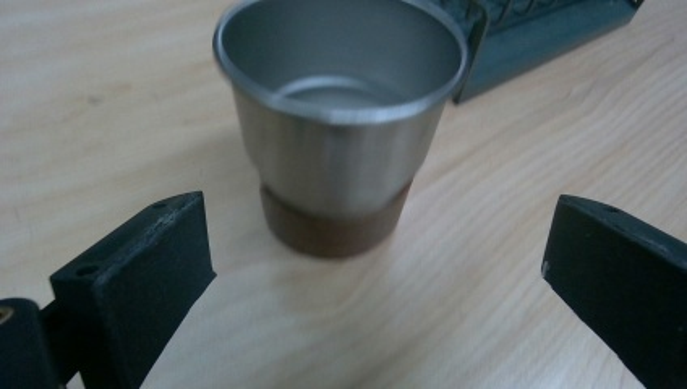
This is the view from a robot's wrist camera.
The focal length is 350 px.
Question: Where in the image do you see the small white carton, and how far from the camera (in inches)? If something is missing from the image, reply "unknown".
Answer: unknown

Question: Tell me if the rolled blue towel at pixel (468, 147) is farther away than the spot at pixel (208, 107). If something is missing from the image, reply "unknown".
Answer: unknown

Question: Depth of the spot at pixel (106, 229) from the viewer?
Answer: 6.2 inches

